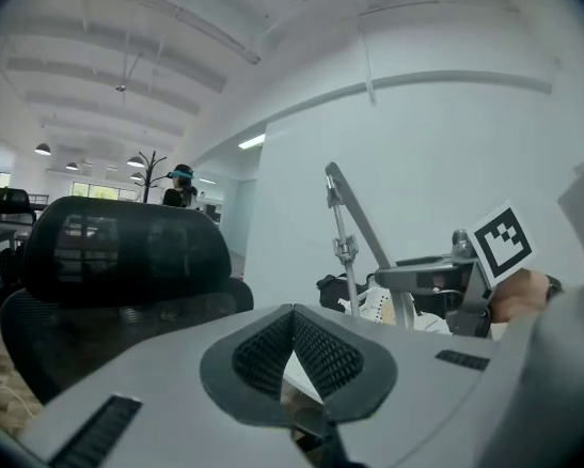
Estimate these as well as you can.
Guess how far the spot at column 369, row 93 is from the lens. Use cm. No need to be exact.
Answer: ~76 cm
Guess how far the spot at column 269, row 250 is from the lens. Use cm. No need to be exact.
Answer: ~129 cm
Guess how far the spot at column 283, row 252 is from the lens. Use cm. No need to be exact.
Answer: ~119 cm
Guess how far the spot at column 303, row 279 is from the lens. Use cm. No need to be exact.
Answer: ~107 cm
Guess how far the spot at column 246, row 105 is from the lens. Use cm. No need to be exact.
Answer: ~163 cm
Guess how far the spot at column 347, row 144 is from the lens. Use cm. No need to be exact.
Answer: ~90 cm
